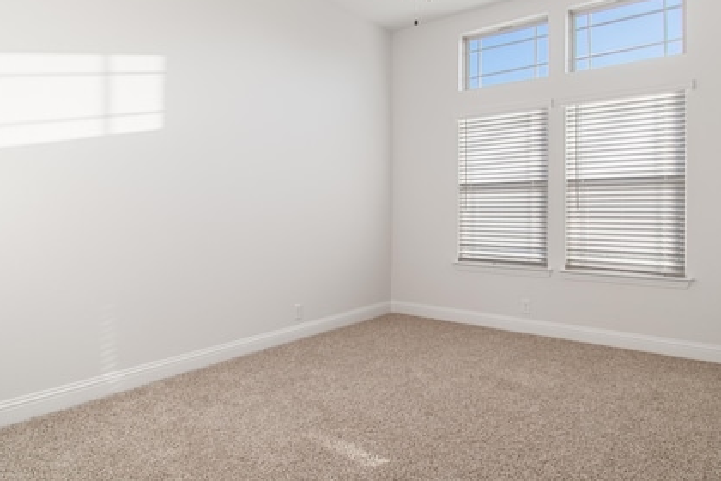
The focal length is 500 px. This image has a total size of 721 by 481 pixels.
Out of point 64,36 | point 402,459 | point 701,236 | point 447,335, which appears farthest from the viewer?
point 447,335

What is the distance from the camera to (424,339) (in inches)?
165

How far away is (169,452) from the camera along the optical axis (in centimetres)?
234

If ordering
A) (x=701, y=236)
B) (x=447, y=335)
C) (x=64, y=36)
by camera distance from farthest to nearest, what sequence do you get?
(x=447, y=335) > (x=701, y=236) > (x=64, y=36)

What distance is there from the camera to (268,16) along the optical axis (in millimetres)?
3864

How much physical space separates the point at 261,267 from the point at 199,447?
5.66 feet

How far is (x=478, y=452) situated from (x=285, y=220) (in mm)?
2412

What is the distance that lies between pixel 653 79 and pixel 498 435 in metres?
2.85

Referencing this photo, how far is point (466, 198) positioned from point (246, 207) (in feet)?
6.85

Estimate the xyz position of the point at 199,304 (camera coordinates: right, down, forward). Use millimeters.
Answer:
(-1099, 432, 3538)

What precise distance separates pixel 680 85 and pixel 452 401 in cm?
276

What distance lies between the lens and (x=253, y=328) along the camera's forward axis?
12.8 ft

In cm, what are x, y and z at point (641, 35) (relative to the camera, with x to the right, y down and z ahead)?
(216, -158, 372)

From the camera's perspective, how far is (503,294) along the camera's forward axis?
4.50 m

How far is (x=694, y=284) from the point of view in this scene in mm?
3569

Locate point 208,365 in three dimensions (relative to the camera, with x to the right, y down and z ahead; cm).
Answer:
(-104, 85, 358)

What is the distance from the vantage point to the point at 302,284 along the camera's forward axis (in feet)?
14.1

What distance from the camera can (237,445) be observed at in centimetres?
240

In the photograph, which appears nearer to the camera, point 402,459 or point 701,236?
point 402,459

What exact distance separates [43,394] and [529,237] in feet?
11.9

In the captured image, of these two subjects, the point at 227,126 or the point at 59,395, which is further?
the point at 227,126

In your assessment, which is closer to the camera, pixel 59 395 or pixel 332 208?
pixel 59 395

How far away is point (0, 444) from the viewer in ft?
8.08
